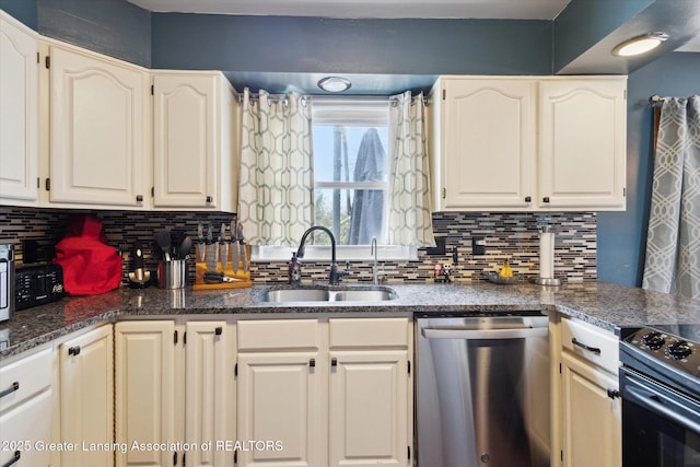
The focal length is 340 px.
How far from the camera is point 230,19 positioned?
77.2 inches

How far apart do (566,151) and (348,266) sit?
4.72 ft

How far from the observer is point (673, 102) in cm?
213

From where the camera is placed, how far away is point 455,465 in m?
1.57

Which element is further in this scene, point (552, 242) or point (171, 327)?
point (552, 242)

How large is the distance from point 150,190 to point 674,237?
10.2 feet

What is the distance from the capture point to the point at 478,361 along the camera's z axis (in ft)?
5.13

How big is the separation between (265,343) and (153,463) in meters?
0.74

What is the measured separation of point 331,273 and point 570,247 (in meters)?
1.57

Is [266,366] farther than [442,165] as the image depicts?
No

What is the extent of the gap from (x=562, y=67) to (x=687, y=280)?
1.51 m

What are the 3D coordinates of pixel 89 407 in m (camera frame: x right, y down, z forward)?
(-1.07, 0.71, 1.40)

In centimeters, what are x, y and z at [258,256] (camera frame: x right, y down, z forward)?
(-59, 15, 222)

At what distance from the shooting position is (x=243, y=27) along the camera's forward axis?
196 centimetres

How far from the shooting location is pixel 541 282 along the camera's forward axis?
209cm

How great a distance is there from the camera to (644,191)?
2.21 m

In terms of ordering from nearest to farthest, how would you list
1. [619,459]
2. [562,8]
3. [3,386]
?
[3,386], [619,459], [562,8]

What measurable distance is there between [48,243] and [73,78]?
94 centimetres

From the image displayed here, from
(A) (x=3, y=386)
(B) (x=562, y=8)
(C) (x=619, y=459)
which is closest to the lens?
(A) (x=3, y=386)

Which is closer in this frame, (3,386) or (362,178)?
(3,386)

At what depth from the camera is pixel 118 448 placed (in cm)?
153

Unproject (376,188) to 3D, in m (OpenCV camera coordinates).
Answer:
(0.18, -0.30, 2.32)

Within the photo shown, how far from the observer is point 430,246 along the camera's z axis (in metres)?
2.21
